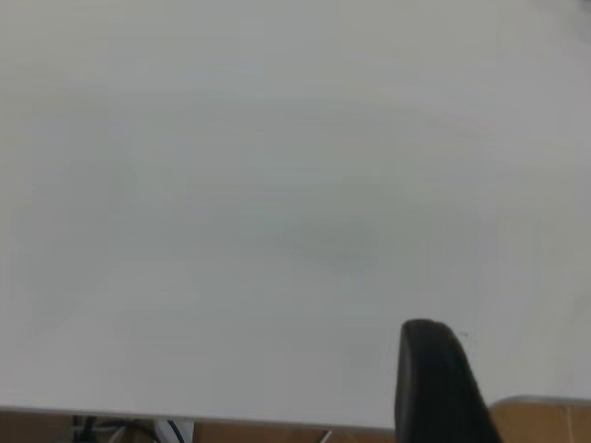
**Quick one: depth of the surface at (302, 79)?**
21.8 in.

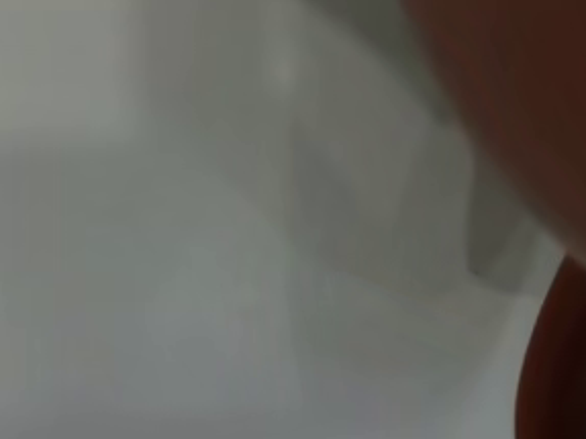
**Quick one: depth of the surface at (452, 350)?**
7.7 in.

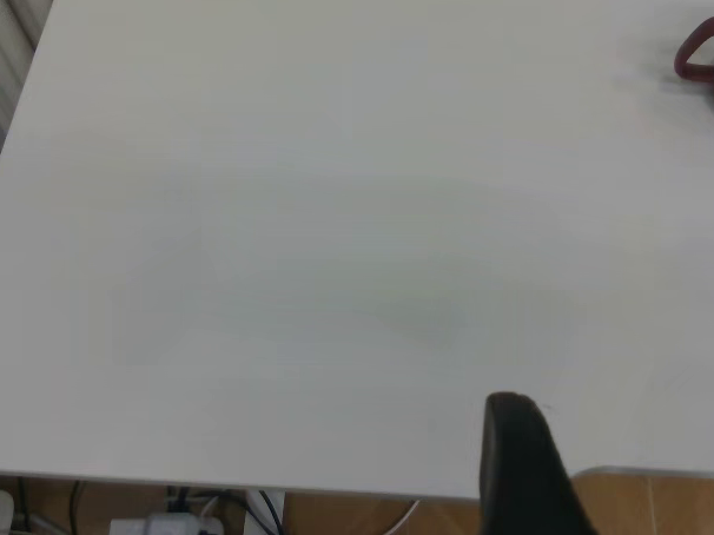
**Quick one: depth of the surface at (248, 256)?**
20.5 in.

